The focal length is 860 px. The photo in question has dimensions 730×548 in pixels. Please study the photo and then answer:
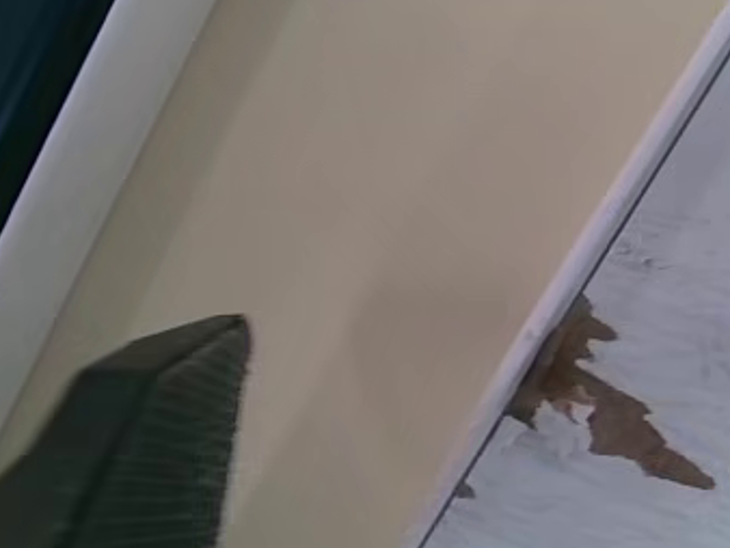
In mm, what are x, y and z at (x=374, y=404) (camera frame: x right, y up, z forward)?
(2, -19, 123)

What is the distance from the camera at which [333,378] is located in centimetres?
12.5

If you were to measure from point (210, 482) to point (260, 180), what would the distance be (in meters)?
0.052

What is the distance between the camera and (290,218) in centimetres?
12.8

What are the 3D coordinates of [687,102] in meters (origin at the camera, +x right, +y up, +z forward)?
(0.044, 0.023, 0.111)

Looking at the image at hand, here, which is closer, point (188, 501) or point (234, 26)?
point (188, 501)

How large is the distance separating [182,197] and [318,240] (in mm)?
22

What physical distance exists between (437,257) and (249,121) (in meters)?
0.035

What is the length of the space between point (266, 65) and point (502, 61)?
1.36 inches

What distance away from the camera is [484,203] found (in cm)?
11.9

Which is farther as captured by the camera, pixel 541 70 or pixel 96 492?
pixel 541 70

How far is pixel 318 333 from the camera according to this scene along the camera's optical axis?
126 millimetres

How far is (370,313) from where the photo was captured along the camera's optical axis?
12.4cm

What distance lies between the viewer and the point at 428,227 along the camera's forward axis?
0.122 meters

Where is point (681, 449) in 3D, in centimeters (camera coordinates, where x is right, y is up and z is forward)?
(4.4, -2.5, 11.5)

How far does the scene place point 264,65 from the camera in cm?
12.8

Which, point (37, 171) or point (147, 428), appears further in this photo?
point (37, 171)

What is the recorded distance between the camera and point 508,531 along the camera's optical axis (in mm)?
121

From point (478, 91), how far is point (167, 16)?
1.75 inches

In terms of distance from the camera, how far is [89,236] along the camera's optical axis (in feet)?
0.428
